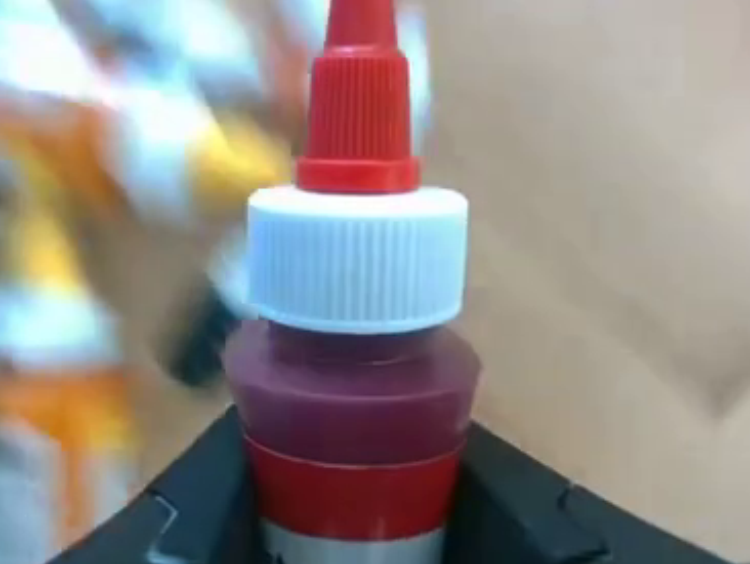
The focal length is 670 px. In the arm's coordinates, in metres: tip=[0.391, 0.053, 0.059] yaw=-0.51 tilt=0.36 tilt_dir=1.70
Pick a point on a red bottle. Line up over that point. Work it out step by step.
Red bottle: at (353, 372)
Going straight down, the gripper lands at: (353, 440)
Error right in the image: about 0.005 m
Error up in the image: about 0.016 m
Image right, in the arm's axes = (cos(yaw), sin(yaw)) = (cos(-0.51), sin(-0.51)) = (0.873, -0.488)
Image up, in the arm's axes = (-sin(yaw), cos(yaw)) = (0.488, 0.873)
Move = error right * image right + error up * image up = 0.005 * (0.873, -0.488) + 0.016 * (0.488, 0.873) = (0.012, 0.012) m
New position = tip + move = (0.391, 0.053) + (0.012, 0.012) = (0.403, 0.065) m
Distance to move = sqrt(0.012^2 + 0.012^2) = 0.017 m
Already lined up (within 0.02 m)? 0.017 < 0.02, so yes
